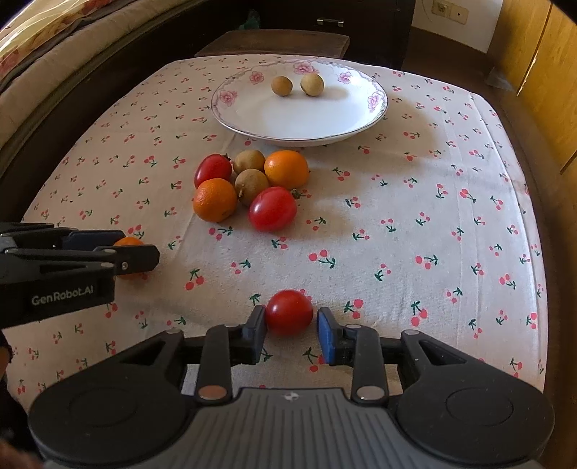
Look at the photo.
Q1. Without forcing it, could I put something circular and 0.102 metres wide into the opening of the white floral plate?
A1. Yep

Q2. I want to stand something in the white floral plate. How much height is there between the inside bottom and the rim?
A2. Around 0.030 metres

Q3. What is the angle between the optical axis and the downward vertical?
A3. Around 30°

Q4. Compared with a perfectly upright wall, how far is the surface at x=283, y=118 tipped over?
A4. Around 89°

